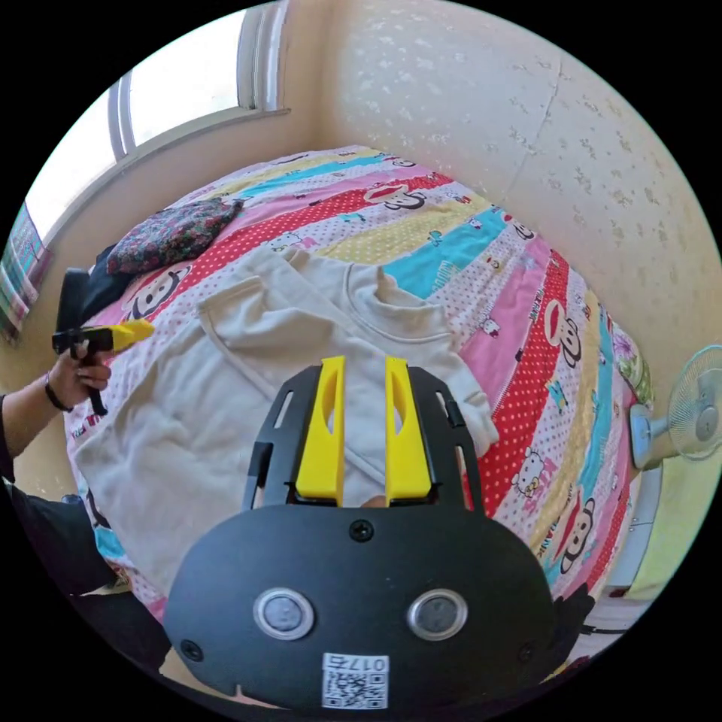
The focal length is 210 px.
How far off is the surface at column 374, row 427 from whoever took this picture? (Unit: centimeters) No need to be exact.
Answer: 23cm
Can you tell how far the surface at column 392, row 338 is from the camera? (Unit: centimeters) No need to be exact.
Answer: 27cm
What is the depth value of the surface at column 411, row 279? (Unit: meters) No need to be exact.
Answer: 0.33m
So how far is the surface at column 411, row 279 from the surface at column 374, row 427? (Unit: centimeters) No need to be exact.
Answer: 25cm
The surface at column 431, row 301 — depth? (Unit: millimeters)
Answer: 314mm
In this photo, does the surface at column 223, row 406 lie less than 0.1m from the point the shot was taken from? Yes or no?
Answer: No
